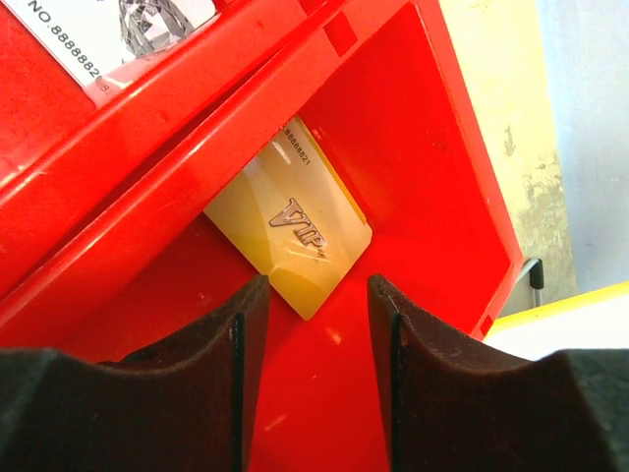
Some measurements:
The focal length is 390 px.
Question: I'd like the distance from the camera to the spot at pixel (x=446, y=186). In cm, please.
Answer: ~13 centimeters

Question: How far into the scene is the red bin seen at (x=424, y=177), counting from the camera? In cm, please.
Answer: ~14 centimeters

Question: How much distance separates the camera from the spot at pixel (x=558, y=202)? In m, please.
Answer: ~0.35 meters

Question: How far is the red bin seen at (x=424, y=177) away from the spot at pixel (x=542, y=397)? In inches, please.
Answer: ~4 inches

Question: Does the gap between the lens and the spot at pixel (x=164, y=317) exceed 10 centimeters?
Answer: yes

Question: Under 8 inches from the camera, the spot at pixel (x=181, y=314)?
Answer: yes

